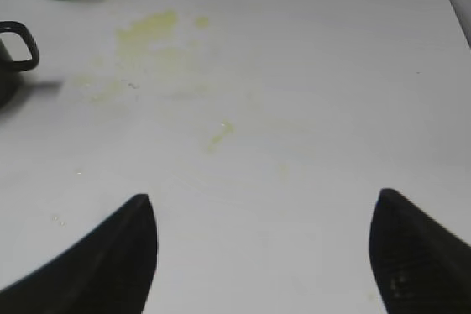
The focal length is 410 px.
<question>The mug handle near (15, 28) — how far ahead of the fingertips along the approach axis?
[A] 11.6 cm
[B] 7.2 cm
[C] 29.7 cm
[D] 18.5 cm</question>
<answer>[C] 29.7 cm</answer>
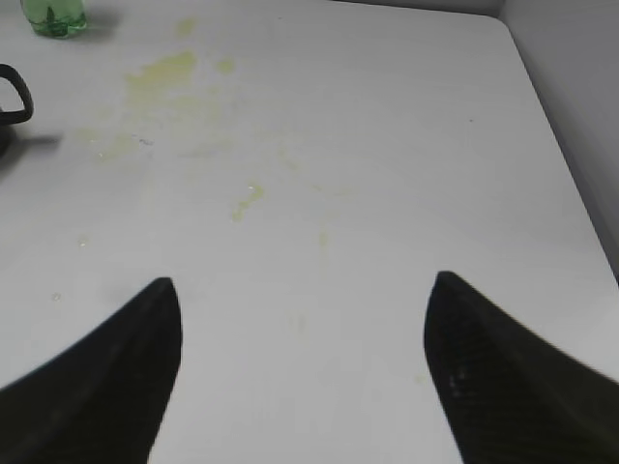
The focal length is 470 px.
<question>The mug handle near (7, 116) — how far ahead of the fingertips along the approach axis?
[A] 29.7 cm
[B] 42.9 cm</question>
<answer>[A] 29.7 cm</answer>
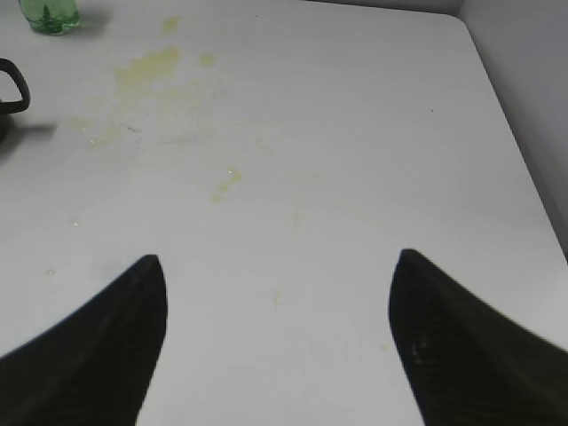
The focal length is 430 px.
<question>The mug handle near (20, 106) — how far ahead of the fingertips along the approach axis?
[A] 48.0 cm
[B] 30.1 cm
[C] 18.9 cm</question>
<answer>[B] 30.1 cm</answer>
